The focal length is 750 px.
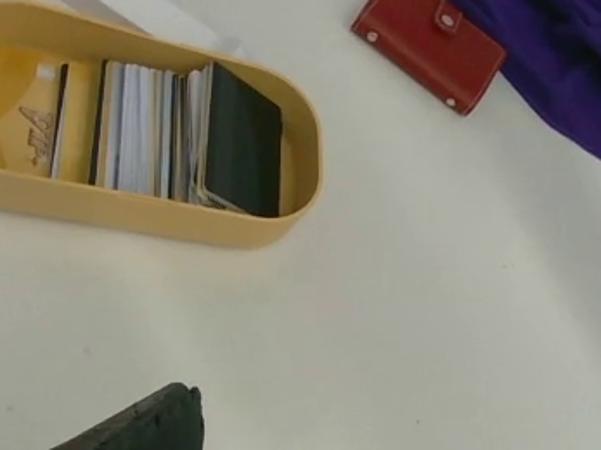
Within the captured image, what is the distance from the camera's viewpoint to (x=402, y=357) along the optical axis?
0.444m

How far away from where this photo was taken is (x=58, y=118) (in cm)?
41.1

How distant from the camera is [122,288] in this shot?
1.315ft

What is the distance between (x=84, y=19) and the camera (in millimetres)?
417

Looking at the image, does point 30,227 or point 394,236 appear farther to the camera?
point 394,236

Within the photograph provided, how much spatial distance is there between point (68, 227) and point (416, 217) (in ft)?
0.700

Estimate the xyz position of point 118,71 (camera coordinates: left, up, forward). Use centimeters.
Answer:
(9.3, 7.9, 42.4)

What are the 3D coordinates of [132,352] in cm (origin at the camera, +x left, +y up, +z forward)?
(8.2, -6.4, 38.8)

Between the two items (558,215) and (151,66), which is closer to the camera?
(151,66)

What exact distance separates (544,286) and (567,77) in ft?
0.654

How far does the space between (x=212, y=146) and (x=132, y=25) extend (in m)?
0.101

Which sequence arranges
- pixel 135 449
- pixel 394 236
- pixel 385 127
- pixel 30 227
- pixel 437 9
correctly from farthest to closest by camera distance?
1. pixel 437 9
2. pixel 385 127
3. pixel 394 236
4. pixel 30 227
5. pixel 135 449

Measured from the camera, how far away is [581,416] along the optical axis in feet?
1.554

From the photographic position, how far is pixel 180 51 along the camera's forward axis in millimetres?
430

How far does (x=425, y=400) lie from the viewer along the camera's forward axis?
43.6 cm

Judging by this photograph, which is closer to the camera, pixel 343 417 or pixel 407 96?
pixel 343 417

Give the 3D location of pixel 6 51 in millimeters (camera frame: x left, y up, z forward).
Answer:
(147, 87, 423)

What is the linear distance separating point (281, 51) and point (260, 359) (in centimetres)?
21.4

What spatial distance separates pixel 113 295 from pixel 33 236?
4.7cm

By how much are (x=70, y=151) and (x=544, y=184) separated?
0.339 meters

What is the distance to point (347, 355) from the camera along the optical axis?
43.0cm

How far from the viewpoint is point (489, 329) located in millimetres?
477

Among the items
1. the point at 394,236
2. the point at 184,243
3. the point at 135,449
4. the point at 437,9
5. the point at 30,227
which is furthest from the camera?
the point at 437,9
